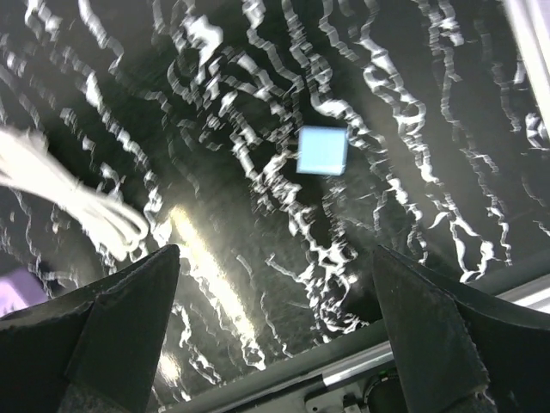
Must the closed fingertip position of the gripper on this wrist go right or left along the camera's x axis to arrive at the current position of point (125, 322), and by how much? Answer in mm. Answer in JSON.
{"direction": "left", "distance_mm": 43}

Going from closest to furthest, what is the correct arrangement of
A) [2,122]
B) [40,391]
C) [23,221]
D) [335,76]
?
[40,391] < [335,76] < [2,122] < [23,221]

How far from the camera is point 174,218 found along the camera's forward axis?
362 millimetres

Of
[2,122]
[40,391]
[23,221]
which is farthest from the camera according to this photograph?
[23,221]

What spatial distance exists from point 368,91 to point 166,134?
20.5cm

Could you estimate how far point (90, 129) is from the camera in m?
0.344

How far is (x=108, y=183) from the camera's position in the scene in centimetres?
35.6

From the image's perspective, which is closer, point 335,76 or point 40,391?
point 40,391

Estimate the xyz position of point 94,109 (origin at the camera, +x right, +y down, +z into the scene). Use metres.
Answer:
(-0.187, -0.102, 0.339)

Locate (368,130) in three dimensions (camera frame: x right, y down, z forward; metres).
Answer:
(0.089, -0.079, 0.333)

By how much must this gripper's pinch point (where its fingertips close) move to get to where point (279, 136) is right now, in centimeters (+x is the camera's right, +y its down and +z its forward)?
(0.3, -9.3, 18.8)

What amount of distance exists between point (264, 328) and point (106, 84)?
1.013 feet

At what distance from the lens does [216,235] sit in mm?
364

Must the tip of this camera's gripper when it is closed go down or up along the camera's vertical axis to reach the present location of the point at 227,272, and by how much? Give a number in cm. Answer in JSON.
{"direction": "down", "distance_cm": 4.9}

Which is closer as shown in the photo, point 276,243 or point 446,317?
point 446,317

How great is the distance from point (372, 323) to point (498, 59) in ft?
0.968

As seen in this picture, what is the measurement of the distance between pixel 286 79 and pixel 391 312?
0.855ft

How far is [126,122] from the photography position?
341 millimetres

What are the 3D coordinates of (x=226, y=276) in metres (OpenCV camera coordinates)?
(-0.058, 0.074, 0.374)

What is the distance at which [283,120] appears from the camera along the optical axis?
1.097 ft

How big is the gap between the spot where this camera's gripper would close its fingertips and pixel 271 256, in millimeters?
220

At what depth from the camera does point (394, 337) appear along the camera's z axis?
0.404 feet

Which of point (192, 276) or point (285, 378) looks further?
point (285, 378)

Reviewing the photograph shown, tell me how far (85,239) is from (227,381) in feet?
0.770

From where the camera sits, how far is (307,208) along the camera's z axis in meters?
0.353

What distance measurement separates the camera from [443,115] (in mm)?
327

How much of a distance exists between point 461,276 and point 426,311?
1.024ft
